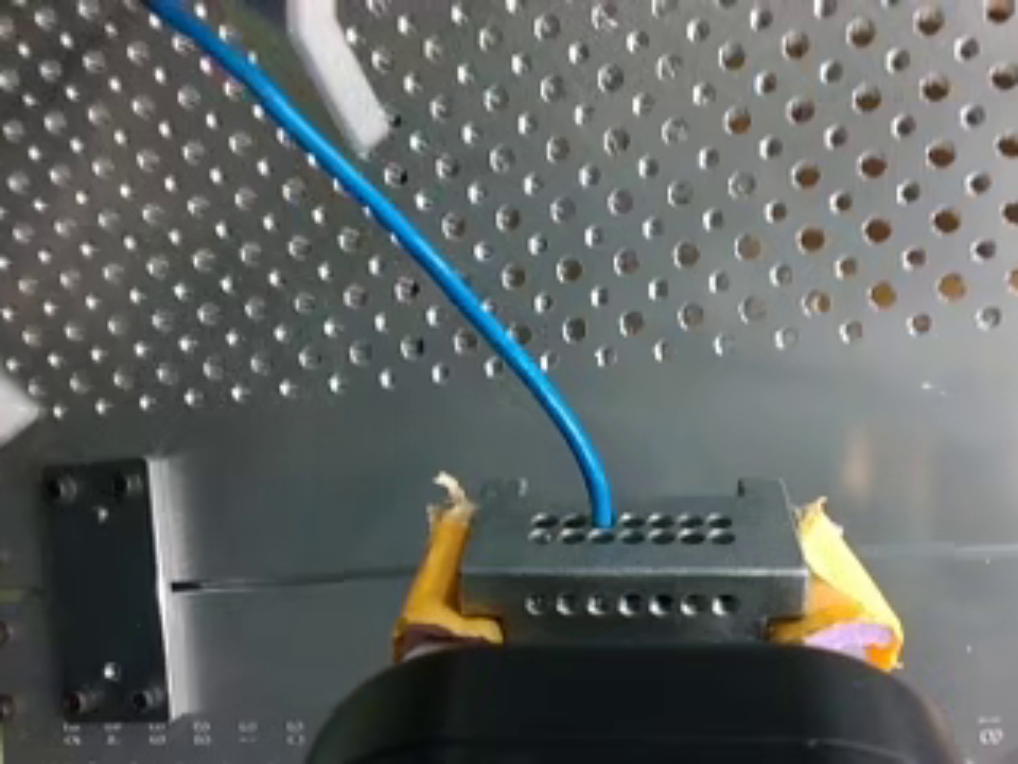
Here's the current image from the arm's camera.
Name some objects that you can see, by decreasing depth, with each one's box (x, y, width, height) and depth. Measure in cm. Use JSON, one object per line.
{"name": "black metal plate", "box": [45, 458, 124, 265], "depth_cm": 36.6}
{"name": "white plastic strip", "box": [286, 0, 105, 156], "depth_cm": 34.2}

